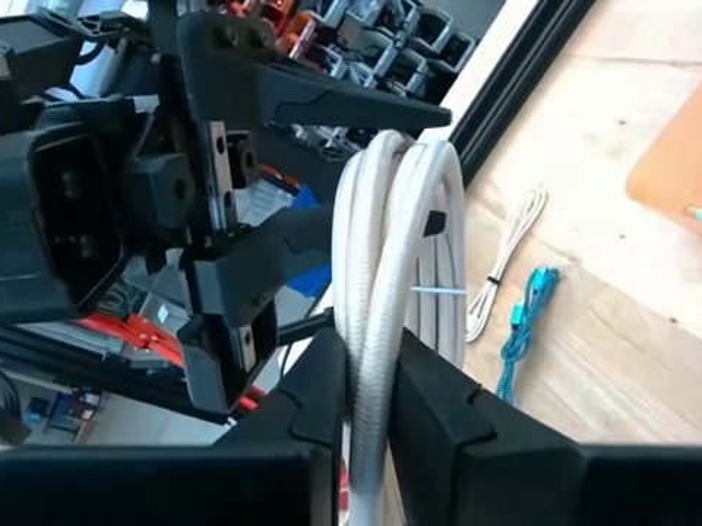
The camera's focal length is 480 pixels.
I want to know how far the surface at <446, 230> is from the camera.
(A) 9.3 inches (B) 5.9 inches
B
Next, the distance between the surface at <693, 35> and the surface at <246, 67>.
(A) 17.7 inches (B) 37.5 inches
A
Answer this for the image: the surface at <246, 67> closer to the camera than the surface at <108, 330>?
(A) No (B) Yes
B
depth from camera for the surface at <223, 190>
(A) 10.2 inches (B) 6.6 inches
B
